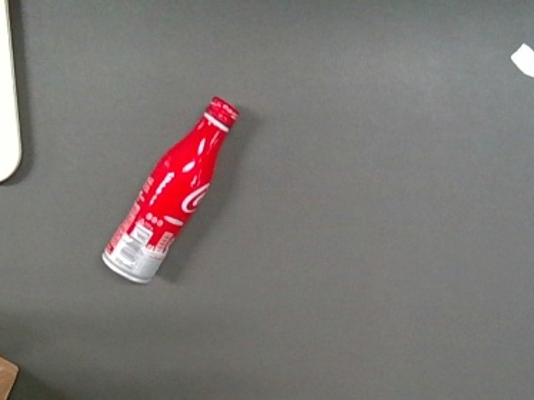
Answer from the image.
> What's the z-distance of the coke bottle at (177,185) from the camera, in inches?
~19.7in
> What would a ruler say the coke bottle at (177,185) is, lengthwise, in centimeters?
~18.4cm
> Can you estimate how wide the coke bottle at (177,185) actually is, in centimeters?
~5.2cm
